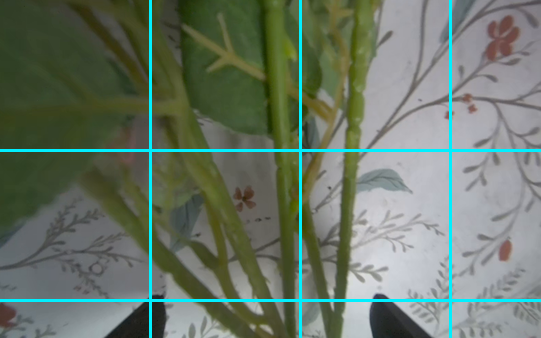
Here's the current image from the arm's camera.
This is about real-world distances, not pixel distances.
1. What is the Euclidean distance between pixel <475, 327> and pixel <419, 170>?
0.102 meters.
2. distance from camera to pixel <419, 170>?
0.107 meters.
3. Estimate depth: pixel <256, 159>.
0.099 meters.
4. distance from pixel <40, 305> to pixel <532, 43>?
0.241 meters.
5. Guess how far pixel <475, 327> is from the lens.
0.129 meters.
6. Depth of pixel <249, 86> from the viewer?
0.070 meters.
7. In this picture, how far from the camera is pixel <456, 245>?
0.117 meters.
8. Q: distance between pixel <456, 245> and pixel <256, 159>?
0.113 meters.
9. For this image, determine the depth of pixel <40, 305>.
0.101 meters.
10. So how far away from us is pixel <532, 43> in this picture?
0.100 meters.
